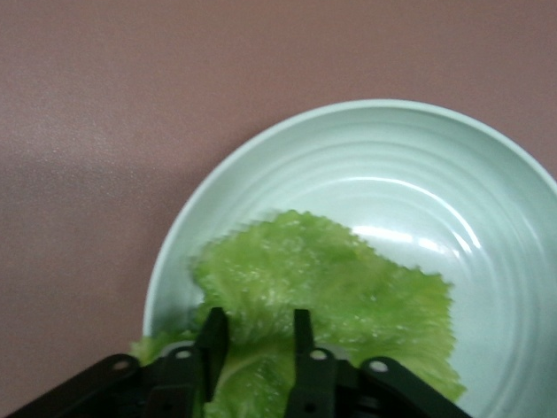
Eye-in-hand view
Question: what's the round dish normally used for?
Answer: serving or eating food

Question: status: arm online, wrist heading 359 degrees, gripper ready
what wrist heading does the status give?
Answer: 359 degrees

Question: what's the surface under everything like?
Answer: plain brownish-pink, slightly shiny

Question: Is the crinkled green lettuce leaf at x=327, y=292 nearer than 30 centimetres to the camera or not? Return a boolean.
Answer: True

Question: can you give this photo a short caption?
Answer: gripper over lettuce on a pale green plate

